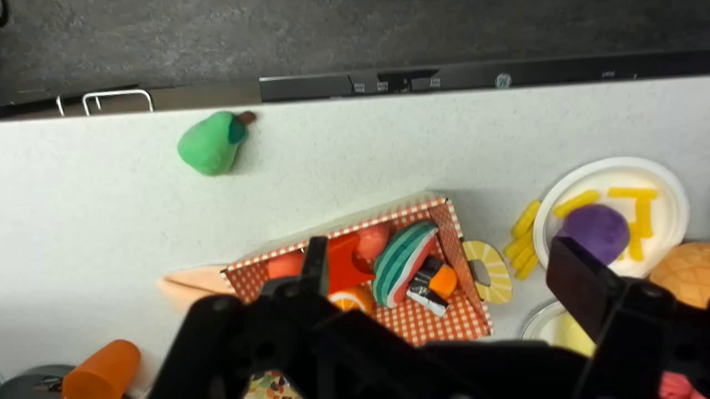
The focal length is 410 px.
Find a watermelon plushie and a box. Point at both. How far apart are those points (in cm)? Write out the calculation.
Watermelon plushie: pixel (401, 265), depth ≈ 48.5 cm
Box: pixel (468, 266), depth ≈ 43.9 cm
Offset in the image plane ≈ 6.8 cm
Depth offset = 48.5 − 43.9 = 4.6 cm
Straight-line distance = √(offset in the image plane² + depth offset²) = √(6.8² + 4.6²) = 8.2 cm
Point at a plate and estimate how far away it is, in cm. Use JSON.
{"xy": [679, 205], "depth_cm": 48.3}
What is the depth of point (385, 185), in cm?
51.3
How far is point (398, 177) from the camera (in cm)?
50.9
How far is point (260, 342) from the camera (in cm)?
11.3
